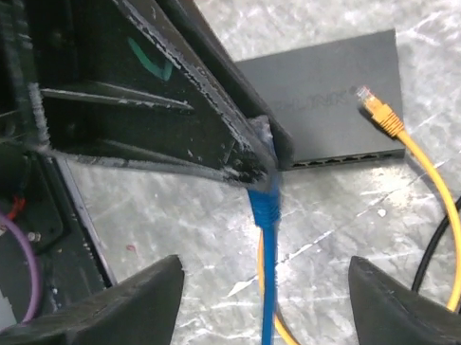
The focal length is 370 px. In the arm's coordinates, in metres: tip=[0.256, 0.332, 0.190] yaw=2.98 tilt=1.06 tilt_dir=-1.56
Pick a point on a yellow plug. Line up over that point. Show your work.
Yellow plug: pixel (380, 112)
Spot straight below the gripper: (336, 272)
Offset right in the picture ≈ 0.043 m
Offset up in the picture ≈ 0.115 m
Picture right, in the arm's axes = (cos(yaw), sin(yaw)) = (cos(2.98), sin(2.98)) = (-0.987, 0.161)
Picture up, in the arm's axes = (-sin(yaw), cos(yaw)) = (-0.161, -0.987)
Move = offset right × picture right + offset up × picture up = 0.043 × (-0.987, 0.161) + 0.115 × (-0.161, -0.987) = (-0.061, -0.107) m
New position = tip + move = (0.256, 0.332) + (-0.061, -0.107) = (0.195, 0.225) m
Distance to move = √((-0.061)² + (-0.107)²) = 0.123 m
Already lined up (within 0.02 m)? 0.123 ≥ 0.02, so no
